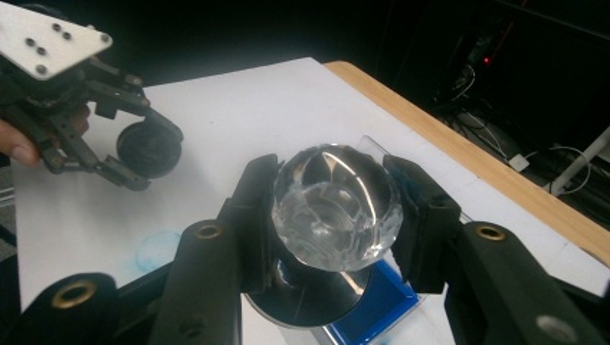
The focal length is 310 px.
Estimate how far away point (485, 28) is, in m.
1.620
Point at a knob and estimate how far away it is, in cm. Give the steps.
Pixel: (334, 206)
Endpoints: (336, 145), (336, 270)
Apparent size = 270 - 145 = 125 px
Real size ≈ 3.5 cm
Depth = focal length * real size / apparent size = 310 * 3.5 / 125 = 8.7 cm
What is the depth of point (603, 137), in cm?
127.5
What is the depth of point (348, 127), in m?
0.477
